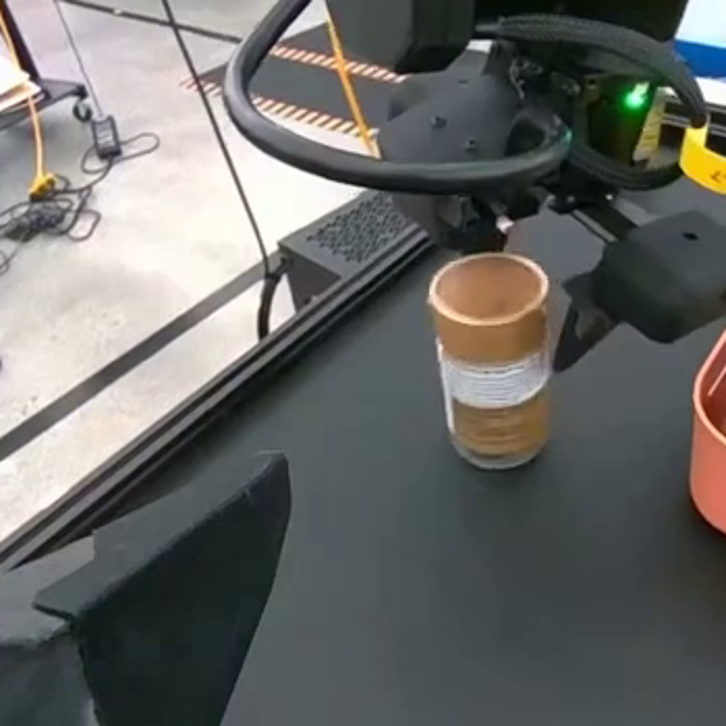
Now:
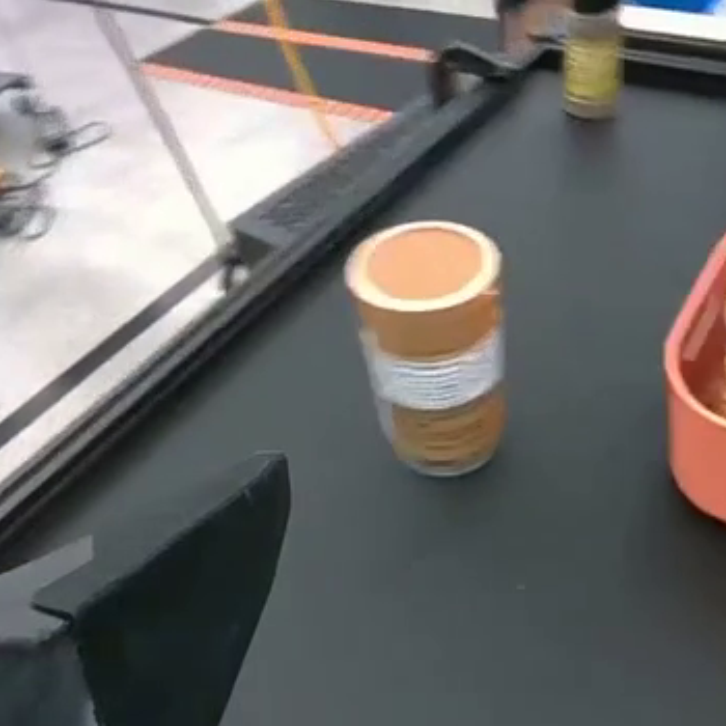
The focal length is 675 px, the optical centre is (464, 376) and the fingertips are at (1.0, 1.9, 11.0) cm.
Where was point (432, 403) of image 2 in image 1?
[487, 402]
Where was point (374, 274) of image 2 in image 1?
[444, 293]
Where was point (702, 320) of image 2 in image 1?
[725, 362]
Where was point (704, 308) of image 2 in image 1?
out of view
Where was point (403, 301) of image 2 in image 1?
[467, 316]
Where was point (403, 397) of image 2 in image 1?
[463, 395]
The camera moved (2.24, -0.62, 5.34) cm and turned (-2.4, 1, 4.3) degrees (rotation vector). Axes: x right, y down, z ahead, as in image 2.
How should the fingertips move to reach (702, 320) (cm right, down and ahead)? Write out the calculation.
Same point in image 1: (725, 362)
Lens distortion: small
Corrected for the turn = (725, 362) rotated by (2.4, -1, -4.3) degrees = (709, 315)
Parallax in x = 709 - 702 = 7 px, too small to triangulate
Estimated depth ~ 30.1 cm
Right of the camera = (x - centre x) * depth / focal length = (702 - 464) * 30.1 / 675 = 10.6 cm
Down from the camera = (y - centre y) * depth / focal length = (320 - 376) * 30.1 / 675 = -2.5 cm
Offset = (right, down, depth) - fingertips = (10.6, -2.5, 30.1) - (1.0, 1.9, 11.0) = (9.6, -4.4, 19.1) cm
Between the fingers? no
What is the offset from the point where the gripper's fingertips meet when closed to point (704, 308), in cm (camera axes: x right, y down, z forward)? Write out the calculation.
Same point in image 1: out of view, so can't triangulate
Estimated depth ~ 30.0 cm
Right of the camera = (x - centre x) * depth / focal length = (704 - 464) * 30.0 / 675 = 10.7 cm
Down from the camera = (y - centre y) * depth / focal length = (308 - 376) * 30.0 / 675 = -3.0 cm
Offset = (right, down, depth) - fingertips = (10.7, -3.0, 30.0) - (1.0, 1.9, 11.0) = (9.7, -4.9, 19.0) cm
Between the fingers? no
